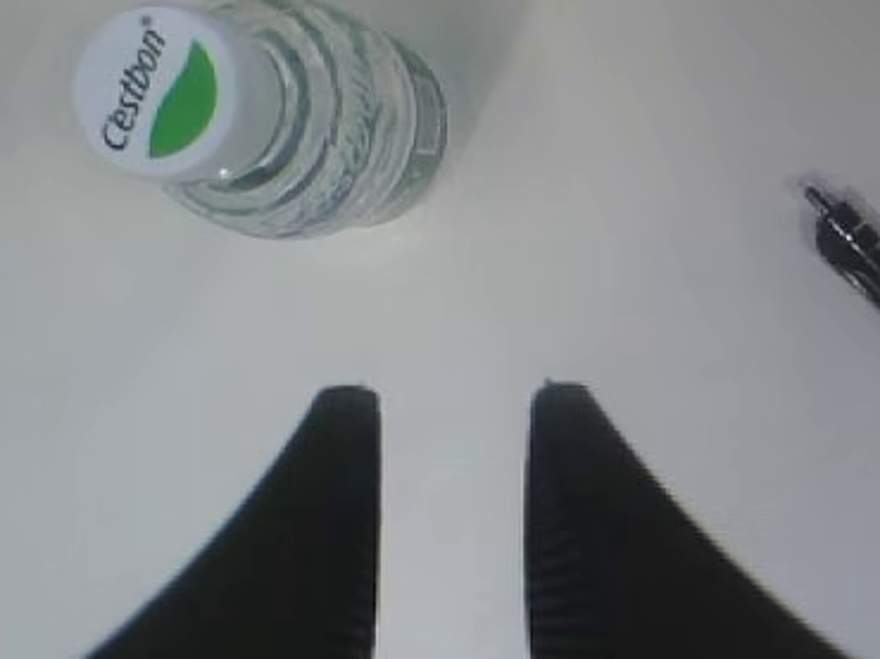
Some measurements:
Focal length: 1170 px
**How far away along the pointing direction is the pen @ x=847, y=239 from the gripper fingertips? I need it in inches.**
It's 8.5 inches.

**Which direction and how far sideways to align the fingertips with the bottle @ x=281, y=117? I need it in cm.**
About 3.1 centimeters left.

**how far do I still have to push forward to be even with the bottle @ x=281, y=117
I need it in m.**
It's 0.108 meters.

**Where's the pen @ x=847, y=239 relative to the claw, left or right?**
Right, judging by the image.

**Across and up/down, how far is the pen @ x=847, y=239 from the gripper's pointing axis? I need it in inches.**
It's 4.7 inches right and 2.9 inches down in the gripper's frame.

